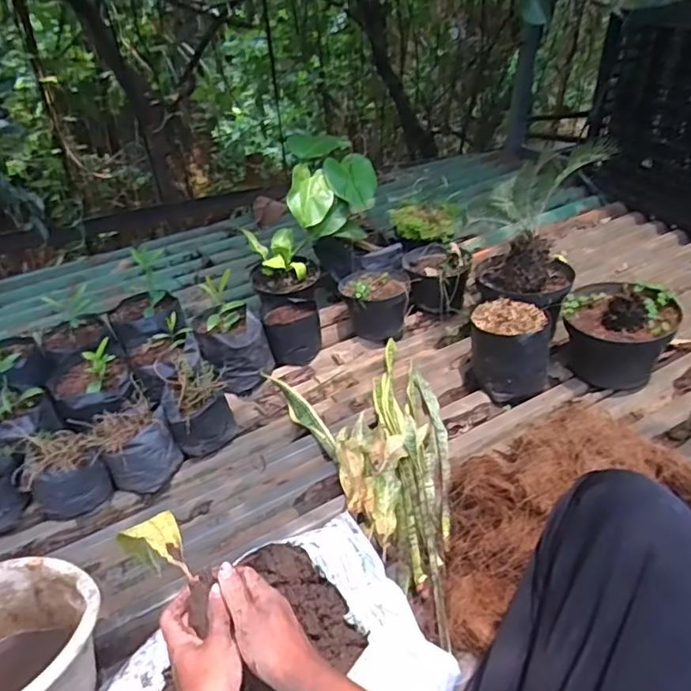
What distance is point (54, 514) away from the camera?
0.954 meters

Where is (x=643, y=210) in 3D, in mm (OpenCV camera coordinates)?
(940, -425, 1783)

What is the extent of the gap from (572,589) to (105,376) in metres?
0.949

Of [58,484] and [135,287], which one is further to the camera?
[135,287]

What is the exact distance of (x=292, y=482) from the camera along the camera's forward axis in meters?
1.020

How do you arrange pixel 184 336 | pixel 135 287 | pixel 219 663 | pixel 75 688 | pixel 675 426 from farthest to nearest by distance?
pixel 135 287, pixel 184 336, pixel 675 426, pixel 75 688, pixel 219 663

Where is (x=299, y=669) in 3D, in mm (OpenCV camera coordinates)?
(-40, 279, 488)

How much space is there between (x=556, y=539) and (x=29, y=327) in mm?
1459

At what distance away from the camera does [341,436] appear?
1.054 metres

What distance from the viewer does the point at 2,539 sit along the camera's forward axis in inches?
38.79

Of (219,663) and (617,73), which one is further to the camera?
(617,73)

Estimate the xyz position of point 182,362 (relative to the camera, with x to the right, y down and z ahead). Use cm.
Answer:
(-32.2, 3.4, 111.5)

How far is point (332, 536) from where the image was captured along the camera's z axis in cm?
83.9

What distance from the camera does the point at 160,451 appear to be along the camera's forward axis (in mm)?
1013

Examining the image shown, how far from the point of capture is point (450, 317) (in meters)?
1.386

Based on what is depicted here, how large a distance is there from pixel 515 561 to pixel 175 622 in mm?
423

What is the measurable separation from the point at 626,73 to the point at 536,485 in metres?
1.385

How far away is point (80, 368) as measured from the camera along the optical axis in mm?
1124

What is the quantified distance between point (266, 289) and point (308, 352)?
0.635ft

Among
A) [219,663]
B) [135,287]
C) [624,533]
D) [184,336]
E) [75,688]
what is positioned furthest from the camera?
[135,287]

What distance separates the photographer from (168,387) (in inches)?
43.00

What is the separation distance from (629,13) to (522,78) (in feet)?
2.134

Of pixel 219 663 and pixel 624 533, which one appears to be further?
pixel 219 663
